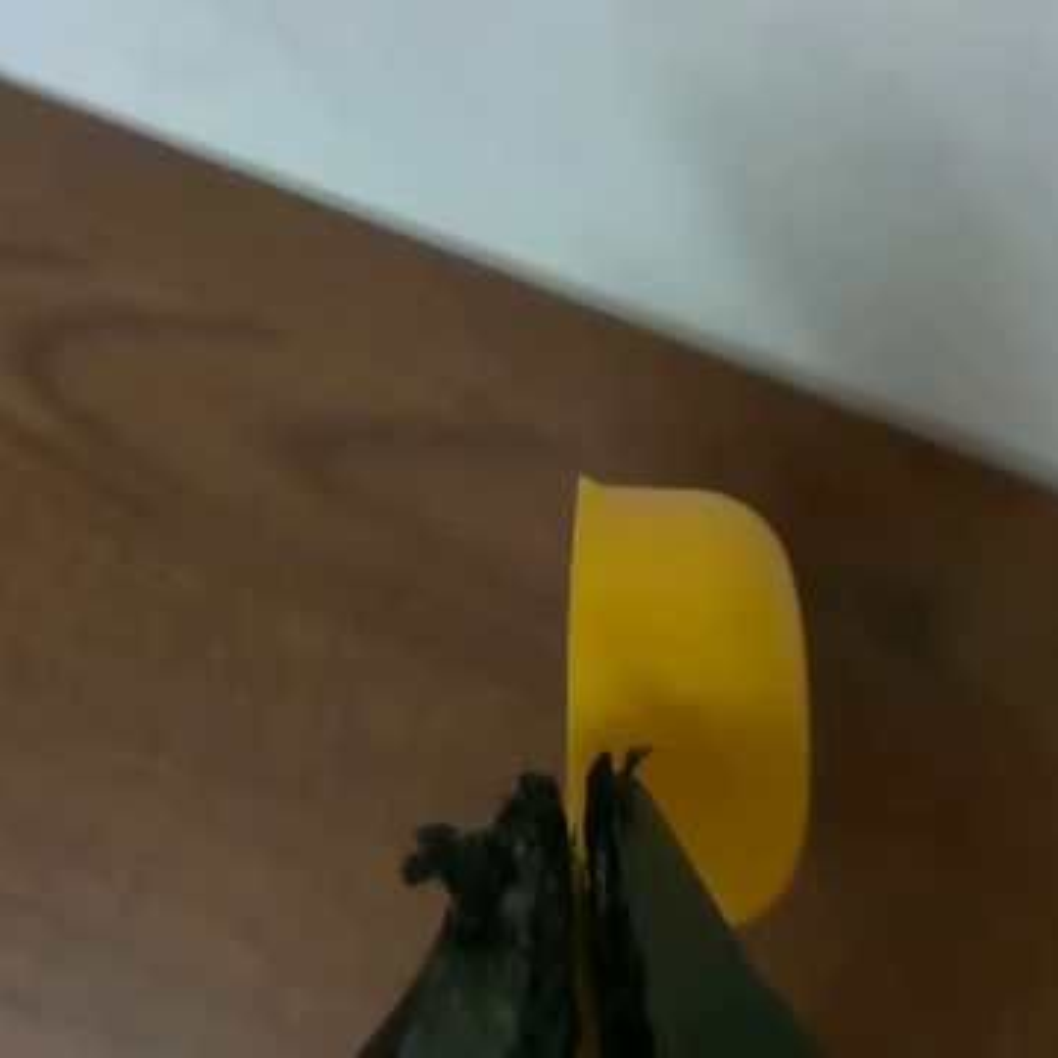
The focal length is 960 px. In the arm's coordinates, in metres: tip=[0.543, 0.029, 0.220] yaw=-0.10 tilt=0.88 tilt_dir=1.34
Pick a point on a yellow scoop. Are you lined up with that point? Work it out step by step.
Yellow scoop: pixel (648, 650)
Going straight down, the gripper lands at: (445, 942)
Gap right in the picture ~ 0.013 m
Gap up in the picture ~ 0.025 m
Picture right, in the arm's axes = (cos(yaw), sin(yaw)) = (cos(-0.10), sin(-0.10)) = (0.995, -0.100)
Picture up, in the arm's axes = (-sin(yaw), cos(yaw)) = (0.100, 0.995)
Move = gap right * picture right + gap up * picture up = 0.013 * (0.995, -0.100) + 0.025 * (0.100, 0.995) = (0.015, 0.024) m
New position = tip + move = (0.543, 0.029) + (0.015, 0.024) = (0.558, 0.053) m
Distance to move = sqrt(0.015**2 + 0.024**2) = 0.028 m
Lined up (within 0.02 m)? 0.028 >= 0.02, so no
